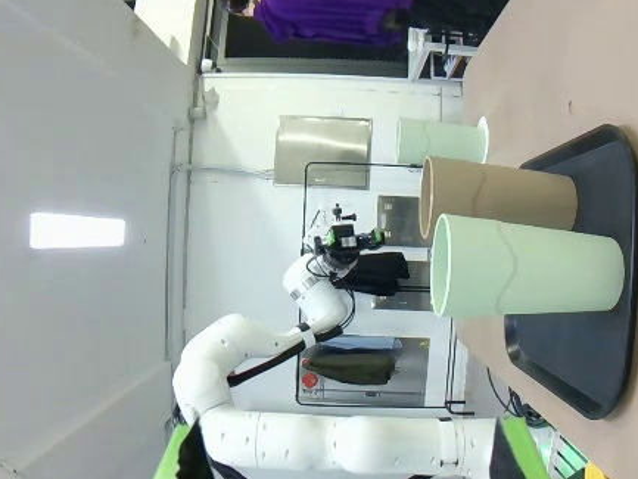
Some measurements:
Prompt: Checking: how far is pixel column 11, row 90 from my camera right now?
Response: Maybe 2.14 m.

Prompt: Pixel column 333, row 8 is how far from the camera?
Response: 2.31 m from the camera.

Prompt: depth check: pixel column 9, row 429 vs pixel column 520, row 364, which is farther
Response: Pixel column 9, row 429 is further.

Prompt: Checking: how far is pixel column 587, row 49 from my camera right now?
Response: Estimated at 0.48 m.

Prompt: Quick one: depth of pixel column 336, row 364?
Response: It's roughly 3.92 m from the lens.

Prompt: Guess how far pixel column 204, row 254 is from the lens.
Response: I'd say 4.53 m.

